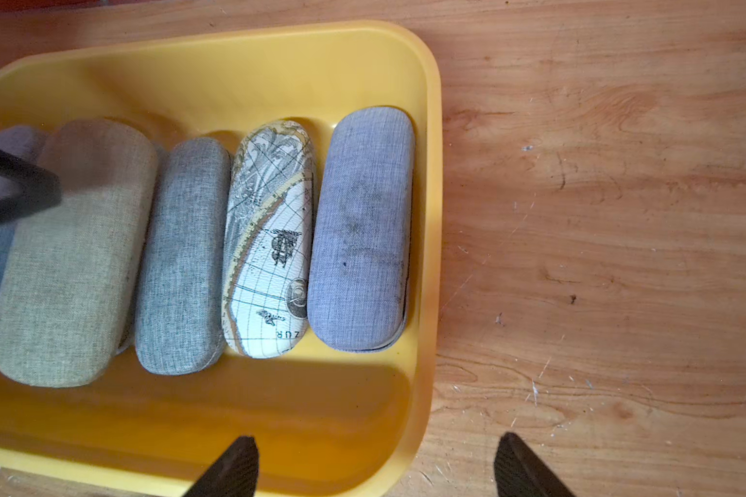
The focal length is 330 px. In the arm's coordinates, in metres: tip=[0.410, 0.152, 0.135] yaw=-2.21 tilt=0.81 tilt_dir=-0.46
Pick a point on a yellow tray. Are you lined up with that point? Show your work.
Yellow tray: at (334, 412)
Going straight down, the gripper lands at: (400, 433)
Error right in the picture ≈ -0.052 m
Error up in the picture ≈ 0.003 m
Picture right, in the arm's axes = (cos(yaw), sin(yaw)) = (cos(-2.21), sin(-2.21)) = (-0.597, -0.803)
Picture up, in the arm's axes = (-sin(yaw), cos(yaw)) = (0.803, -0.597)
Move = error right × picture right + error up × picture up = -0.052 × (-0.597, -0.803) + 0.003 × (0.803, -0.597) = (0.033, 0.040) m
New position = tip + move = (0.410, 0.152) + (0.033, 0.040) = (0.443, 0.192) m
Distance to move = √(0.033² + 0.040²) = 0.052 m
Lined up (within 0.02 m)? 0.052 ≥ 0.02, so no
